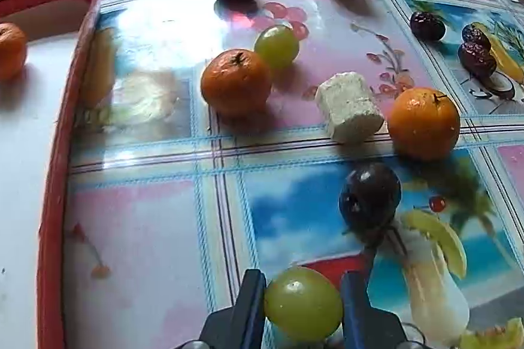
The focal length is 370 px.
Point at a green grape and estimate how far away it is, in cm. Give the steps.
Location: (301, 300)
Opposite edges: (273, 279), (335, 330)
Size in pixels = √((335 − 273)² + (330 − 279)²) = 80 px
Real size ≈ 2.5 cm
Depth = focal length × real size ÷ size in pixels = 370 × 2.5 ÷ 80 = 11.6 cm
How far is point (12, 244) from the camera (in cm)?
12.4
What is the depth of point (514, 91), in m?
0.227
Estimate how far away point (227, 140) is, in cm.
17.0
